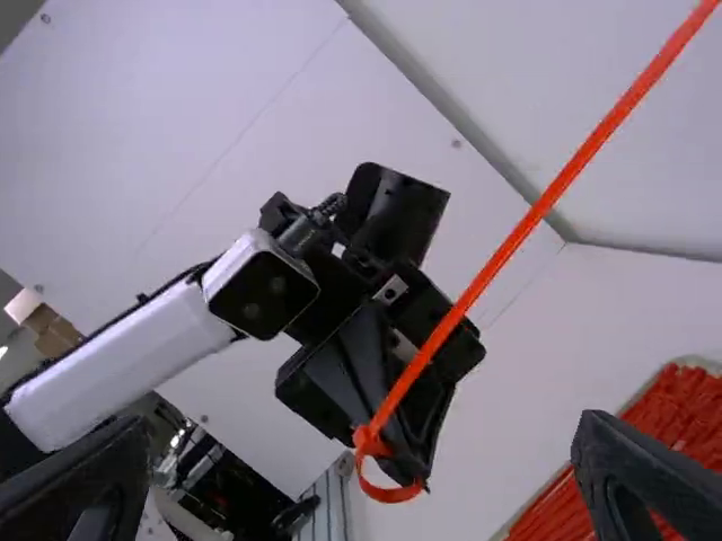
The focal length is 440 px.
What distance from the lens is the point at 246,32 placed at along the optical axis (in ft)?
2.581

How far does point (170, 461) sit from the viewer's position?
1844mm

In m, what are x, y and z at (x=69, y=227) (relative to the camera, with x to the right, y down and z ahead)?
(-0.540, -0.090, 0.807)

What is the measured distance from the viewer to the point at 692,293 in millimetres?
556

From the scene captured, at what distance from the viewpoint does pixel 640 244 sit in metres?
0.724

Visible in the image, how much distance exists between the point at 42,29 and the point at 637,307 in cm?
105.7

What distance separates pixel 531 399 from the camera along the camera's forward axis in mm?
646

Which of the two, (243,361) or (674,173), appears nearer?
(674,173)

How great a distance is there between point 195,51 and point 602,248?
2.650 ft

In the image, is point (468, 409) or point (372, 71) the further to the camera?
point (372, 71)

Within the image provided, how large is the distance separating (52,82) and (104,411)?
0.721 meters

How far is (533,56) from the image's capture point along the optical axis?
22.09 inches

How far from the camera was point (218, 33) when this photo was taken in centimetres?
78.2

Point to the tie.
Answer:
[530, 220]

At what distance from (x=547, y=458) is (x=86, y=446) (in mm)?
582

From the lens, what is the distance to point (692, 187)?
523mm

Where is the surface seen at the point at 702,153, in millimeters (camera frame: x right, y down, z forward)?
(367, -132, 473)

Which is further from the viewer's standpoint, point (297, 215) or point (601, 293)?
point (601, 293)
